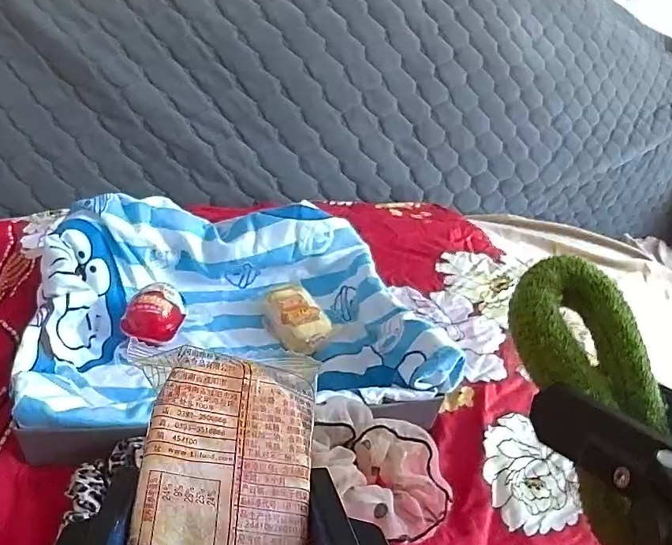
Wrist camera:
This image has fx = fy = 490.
### How far is the spot at (546, 317) from where the picture was taken?
It's 13.7 cm away.

### So how far is the spot at (546, 317) from the spot at (60, 298)?
Around 33.1 cm.

### checking depth order, the spot at (95, 351) or the spot at (223, 440) nearer the camera?
The spot at (223, 440) is closest.

### what depth is the spot at (592, 492) at
Somewhere near 11.3 cm.

